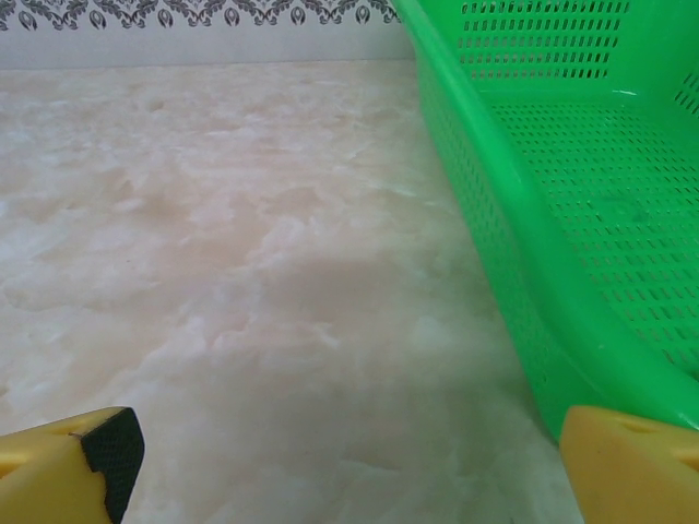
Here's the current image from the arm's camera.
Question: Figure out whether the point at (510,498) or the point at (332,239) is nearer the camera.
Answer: The point at (510,498)

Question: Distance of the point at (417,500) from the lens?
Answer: 156 millimetres

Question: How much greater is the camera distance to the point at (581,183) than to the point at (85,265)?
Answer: 52 millimetres

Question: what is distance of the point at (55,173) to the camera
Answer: 292 millimetres

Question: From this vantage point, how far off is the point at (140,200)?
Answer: 272 millimetres

